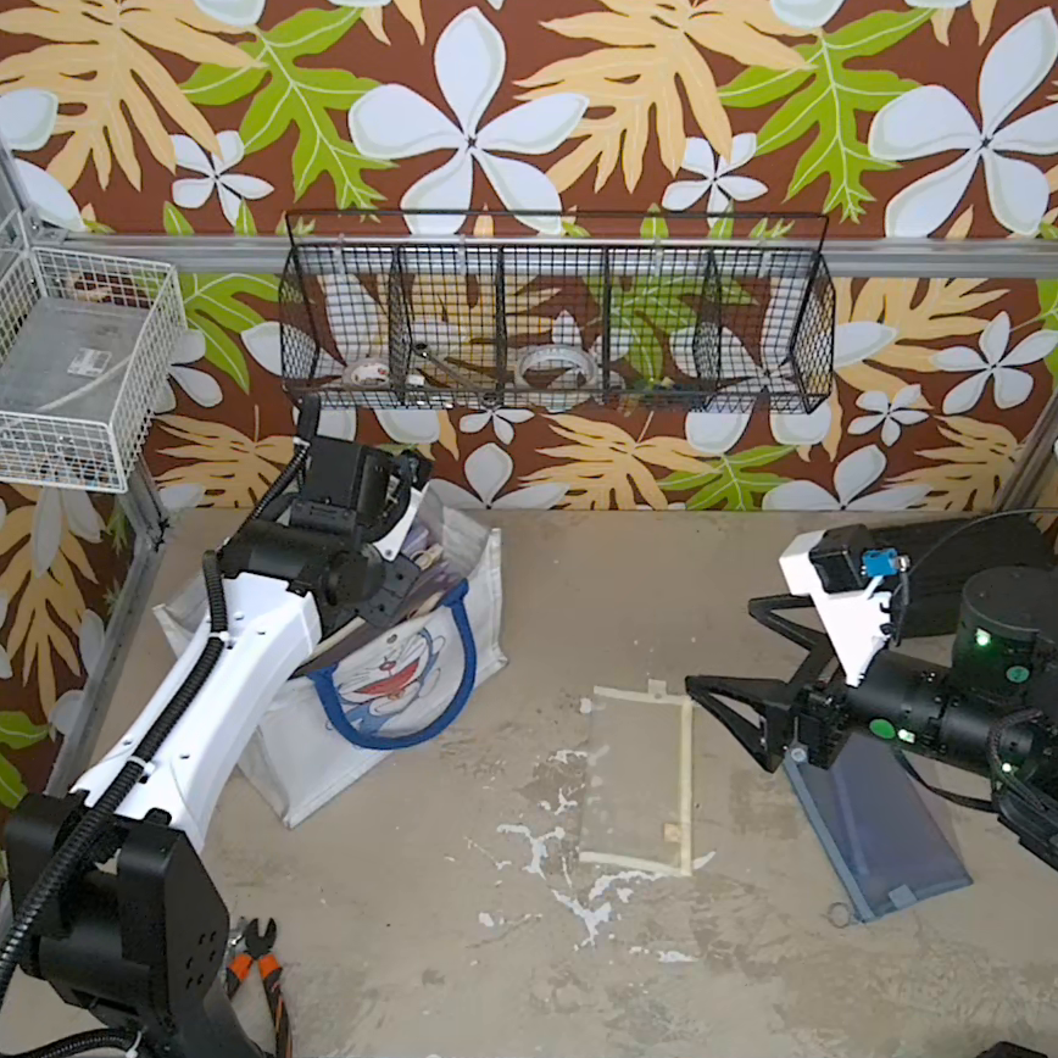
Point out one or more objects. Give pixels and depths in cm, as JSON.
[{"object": "white wire basket", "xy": [57, 356], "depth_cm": 88.1}, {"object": "black wire basket", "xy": [401, 308], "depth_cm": 98.6}, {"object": "orange handled pliers", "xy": [257, 939], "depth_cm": 87.2}]
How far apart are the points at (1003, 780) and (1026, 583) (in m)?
0.11
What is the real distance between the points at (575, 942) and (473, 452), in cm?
63.4
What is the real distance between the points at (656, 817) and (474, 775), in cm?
20.2
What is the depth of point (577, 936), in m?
0.88
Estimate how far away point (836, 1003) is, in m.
0.84
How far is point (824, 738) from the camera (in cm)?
54.7
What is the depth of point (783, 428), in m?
1.17
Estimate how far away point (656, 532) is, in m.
1.24
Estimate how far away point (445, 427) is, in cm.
115.5
